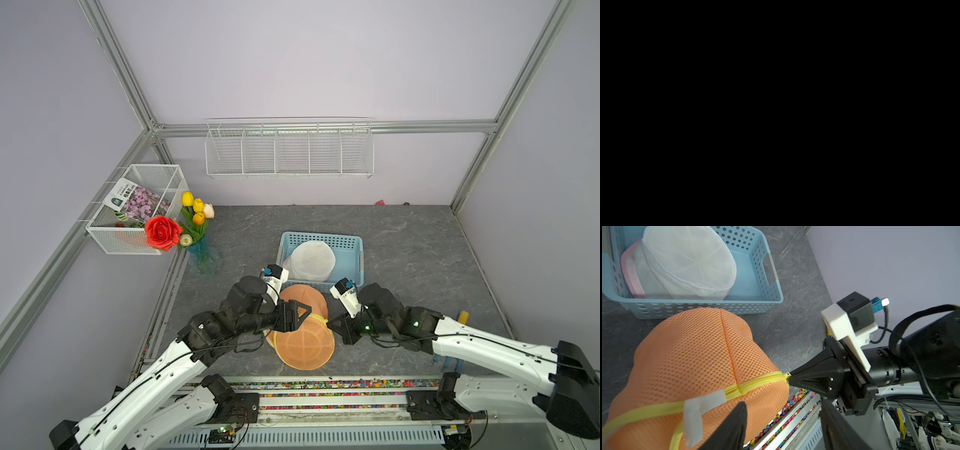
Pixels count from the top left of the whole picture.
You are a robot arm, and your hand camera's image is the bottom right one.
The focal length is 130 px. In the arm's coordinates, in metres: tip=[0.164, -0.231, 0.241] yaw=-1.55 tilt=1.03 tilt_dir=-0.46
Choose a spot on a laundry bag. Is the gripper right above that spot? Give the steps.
Laundry bag: pixel (699, 361)
Where the gripper would land: (752, 403)
Error right in the image ≈ -0.055 m
Error up in the image ≈ 0.036 m
Image right, in the arm's axes = (cos(yaw), sin(yaw)) = (cos(-1.55), sin(-1.55)) = (0.021, -1.000)
Image up, in the arm's axes = (-sin(yaw), cos(yaw)) = (1.000, 0.021)
Move = error right × image right + error up × image up = -0.055 × (0.021, -1.000) + 0.036 × (1.000, 0.021) = (0.035, 0.056) m
New position = tip + move = (0.164, -0.231) + (0.035, 0.056) = (0.199, -0.175) m
Distance to move = √(0.035² + 0.056²) = 0.066 m
Lined up (within 0.02 m)? 0.066 ≥ 0.02, so no
